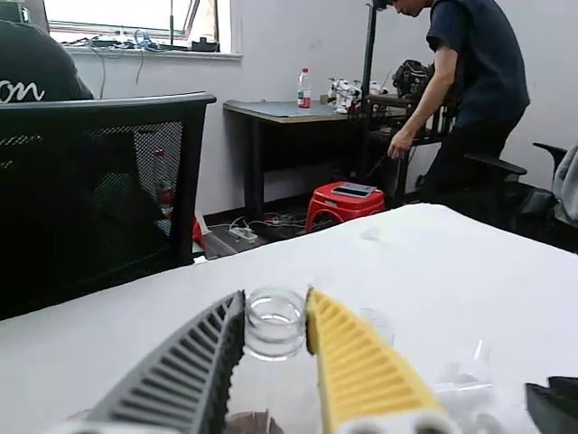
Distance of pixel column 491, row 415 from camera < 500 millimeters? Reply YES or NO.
YES.
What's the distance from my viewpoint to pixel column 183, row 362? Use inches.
Pixel column 183, row 362 sits about 3.6 inches away.
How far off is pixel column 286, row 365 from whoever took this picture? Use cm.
Close to 28.6 centimeters.
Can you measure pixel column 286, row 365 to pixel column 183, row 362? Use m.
They're about 0.209 meters apart.
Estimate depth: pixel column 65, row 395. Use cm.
Depth: 25.7 centimeters.
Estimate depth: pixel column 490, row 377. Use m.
0.296 meters, roughly.
